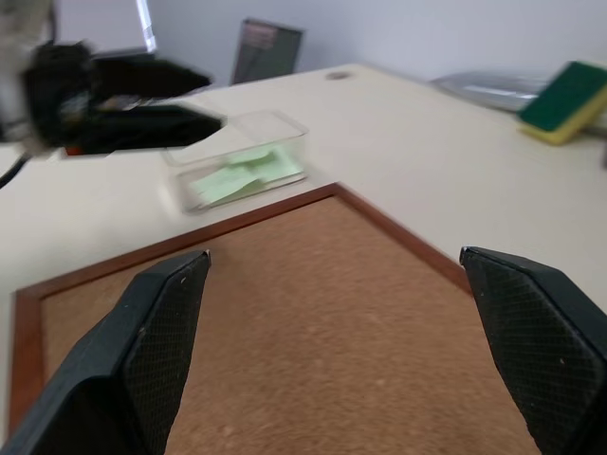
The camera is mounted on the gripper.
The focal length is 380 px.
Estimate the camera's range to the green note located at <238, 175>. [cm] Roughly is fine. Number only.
41
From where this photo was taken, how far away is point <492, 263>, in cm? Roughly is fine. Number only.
9
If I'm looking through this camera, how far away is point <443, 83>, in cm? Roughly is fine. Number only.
69
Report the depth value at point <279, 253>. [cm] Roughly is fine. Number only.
30
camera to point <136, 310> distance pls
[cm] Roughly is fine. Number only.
7
